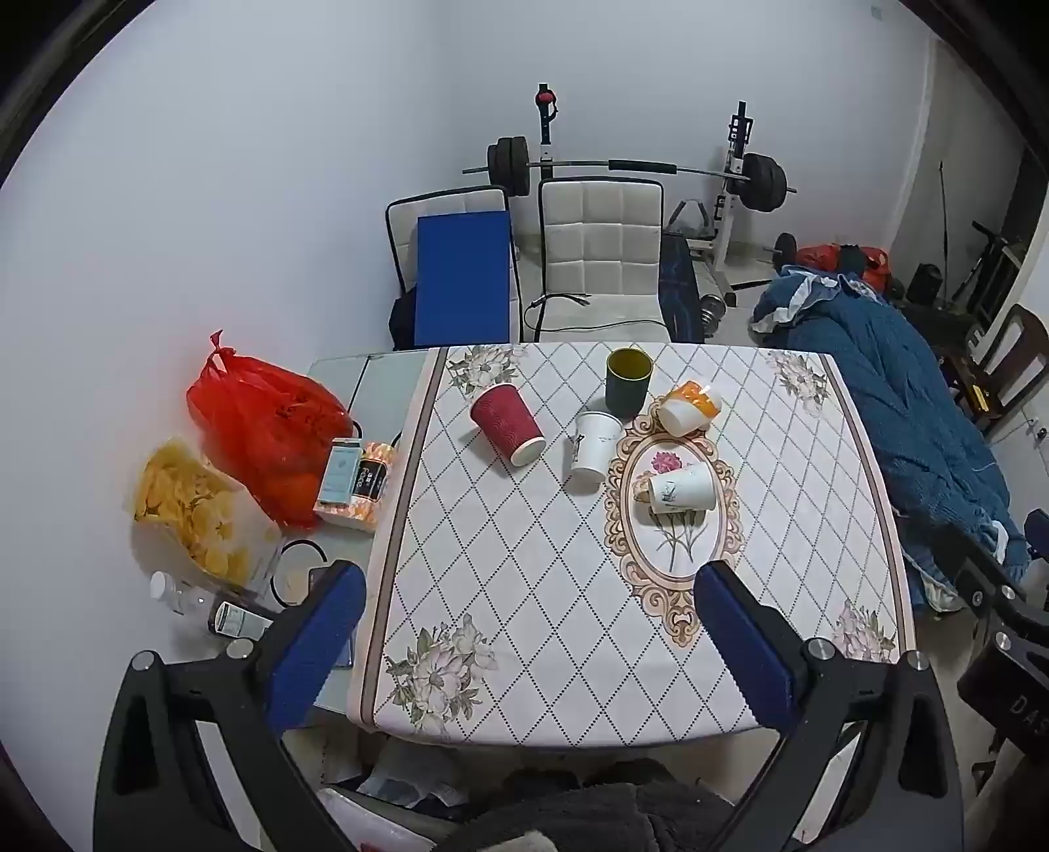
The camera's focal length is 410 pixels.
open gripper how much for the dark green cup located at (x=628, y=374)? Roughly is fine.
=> 3 inches
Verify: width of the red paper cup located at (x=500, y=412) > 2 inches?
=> Yes
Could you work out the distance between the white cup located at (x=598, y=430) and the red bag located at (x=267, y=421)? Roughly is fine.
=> 20 inches
